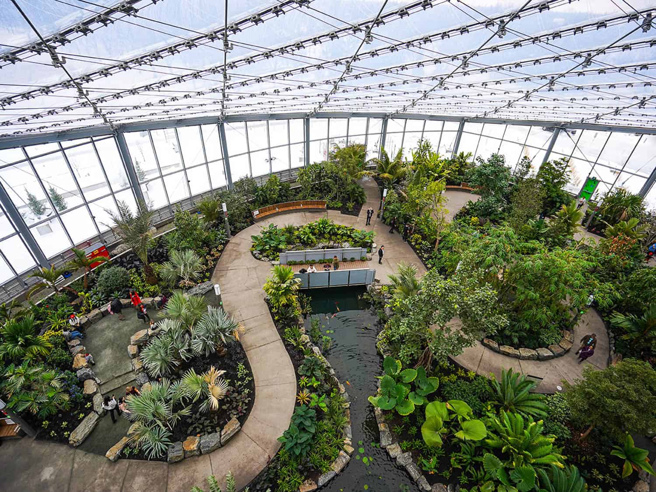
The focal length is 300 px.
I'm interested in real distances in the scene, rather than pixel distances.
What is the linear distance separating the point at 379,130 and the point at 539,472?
21.5 m

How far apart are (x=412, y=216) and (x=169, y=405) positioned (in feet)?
41.5

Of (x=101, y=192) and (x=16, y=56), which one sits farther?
(x=101, y=192)

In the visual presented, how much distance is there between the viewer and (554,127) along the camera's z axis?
65.3ft

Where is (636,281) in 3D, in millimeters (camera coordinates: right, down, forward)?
(9659, 1111, 9500)

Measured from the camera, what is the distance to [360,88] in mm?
11570

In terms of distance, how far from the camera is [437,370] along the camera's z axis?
351 inches

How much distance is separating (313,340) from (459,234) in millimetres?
6830

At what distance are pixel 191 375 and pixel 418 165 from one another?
48.8 feet

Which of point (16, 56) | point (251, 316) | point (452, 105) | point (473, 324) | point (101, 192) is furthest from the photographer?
point (452, 105)

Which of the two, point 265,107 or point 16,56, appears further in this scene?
point 265,107

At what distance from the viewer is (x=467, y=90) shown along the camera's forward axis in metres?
11.9

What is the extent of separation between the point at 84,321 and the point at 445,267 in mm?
13307

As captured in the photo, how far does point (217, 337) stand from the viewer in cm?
887

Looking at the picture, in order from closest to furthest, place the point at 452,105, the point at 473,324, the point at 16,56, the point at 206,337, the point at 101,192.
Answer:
1. the point at 16,56
2. the point at 473,324
3. the point at 206,337
4. the point at 101,192
5. the point at 452,105

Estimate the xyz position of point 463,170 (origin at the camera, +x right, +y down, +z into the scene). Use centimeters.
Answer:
(992, -550, 2214)

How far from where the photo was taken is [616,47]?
689cm

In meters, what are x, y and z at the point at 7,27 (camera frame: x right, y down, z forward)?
(-4.04, -2.76, 3.83)

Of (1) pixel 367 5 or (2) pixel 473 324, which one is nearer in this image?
(1) pixel 367 5

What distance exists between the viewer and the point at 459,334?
7.41 meters

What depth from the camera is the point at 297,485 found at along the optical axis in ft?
21.4

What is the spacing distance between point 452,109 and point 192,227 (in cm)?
1604

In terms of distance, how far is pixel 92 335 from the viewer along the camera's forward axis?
9.77m
